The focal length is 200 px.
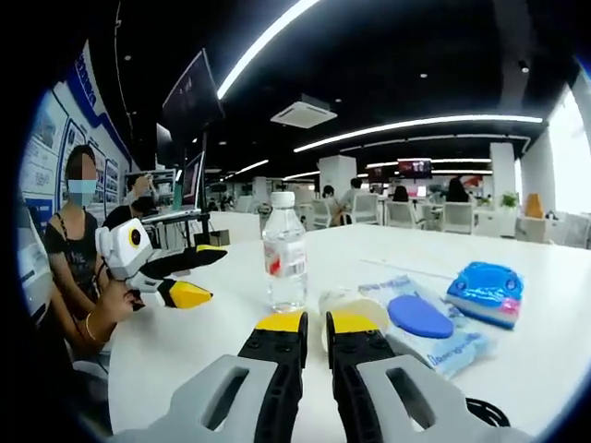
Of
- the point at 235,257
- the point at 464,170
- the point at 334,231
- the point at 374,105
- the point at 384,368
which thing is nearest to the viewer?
the point at 384,368

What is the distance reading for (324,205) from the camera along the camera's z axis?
3.718 metres

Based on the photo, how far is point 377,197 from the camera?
3176mm

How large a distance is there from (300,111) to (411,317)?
11.872ft

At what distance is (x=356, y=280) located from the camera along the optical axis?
1.333 ft

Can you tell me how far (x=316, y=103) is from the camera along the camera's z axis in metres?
2.952

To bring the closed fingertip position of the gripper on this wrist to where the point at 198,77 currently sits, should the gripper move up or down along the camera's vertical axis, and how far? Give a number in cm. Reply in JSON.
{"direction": "up", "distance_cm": 68.2}

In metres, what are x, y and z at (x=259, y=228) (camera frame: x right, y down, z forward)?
(-0.664, 0.034, 2.275)

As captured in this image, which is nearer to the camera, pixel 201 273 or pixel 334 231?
pixel 201 273

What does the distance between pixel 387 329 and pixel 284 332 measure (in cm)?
16.3

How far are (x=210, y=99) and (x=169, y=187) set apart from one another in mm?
4497

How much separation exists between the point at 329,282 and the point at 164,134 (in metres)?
1.634

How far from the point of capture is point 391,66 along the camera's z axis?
1938 mm

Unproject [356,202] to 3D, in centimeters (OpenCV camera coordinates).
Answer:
(67.6, -37.1, 312.3)

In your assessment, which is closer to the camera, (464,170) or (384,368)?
(384,368)

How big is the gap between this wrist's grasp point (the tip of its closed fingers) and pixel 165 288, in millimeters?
160

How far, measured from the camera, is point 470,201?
209.7cm

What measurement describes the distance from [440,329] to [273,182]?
5275mm

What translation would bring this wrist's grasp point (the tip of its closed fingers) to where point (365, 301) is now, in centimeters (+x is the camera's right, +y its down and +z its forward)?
(3.8, 2.0, 5.3)

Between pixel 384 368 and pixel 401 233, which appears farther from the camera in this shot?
pixel 401 233

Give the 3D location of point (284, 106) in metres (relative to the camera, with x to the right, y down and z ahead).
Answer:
(-0.563, -2.221, 3.164)

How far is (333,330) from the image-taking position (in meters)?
0.085

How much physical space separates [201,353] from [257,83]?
11.029 ft

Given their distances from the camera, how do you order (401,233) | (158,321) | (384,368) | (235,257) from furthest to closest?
1. (401,233)
2. (235,257)
3. (158,321)
4. (384,368)

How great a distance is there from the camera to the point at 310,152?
5.220m

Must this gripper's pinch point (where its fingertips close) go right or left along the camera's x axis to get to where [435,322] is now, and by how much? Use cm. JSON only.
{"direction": "right", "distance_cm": 13.6}

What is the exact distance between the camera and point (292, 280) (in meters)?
0.258
